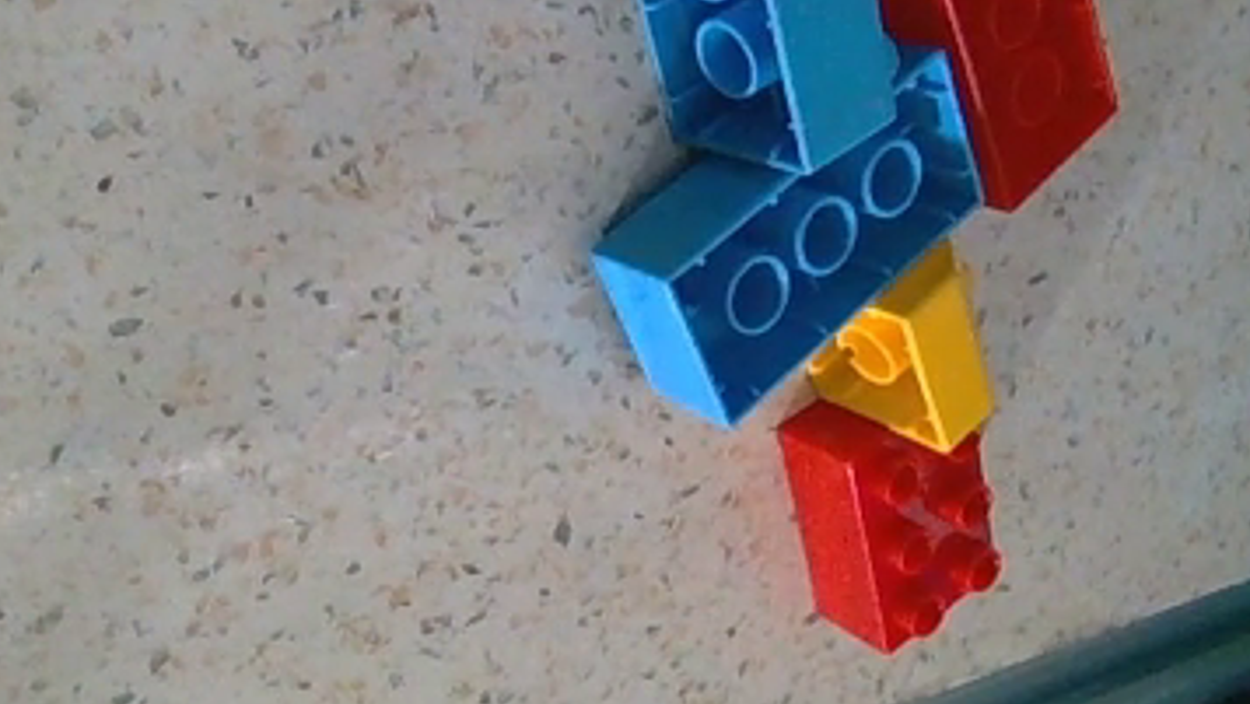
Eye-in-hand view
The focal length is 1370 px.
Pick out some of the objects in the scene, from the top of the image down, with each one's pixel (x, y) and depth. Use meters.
blue toy brick: [730, 278], 0.210 m
yellow toy brick: [912, 366], 0.237 m

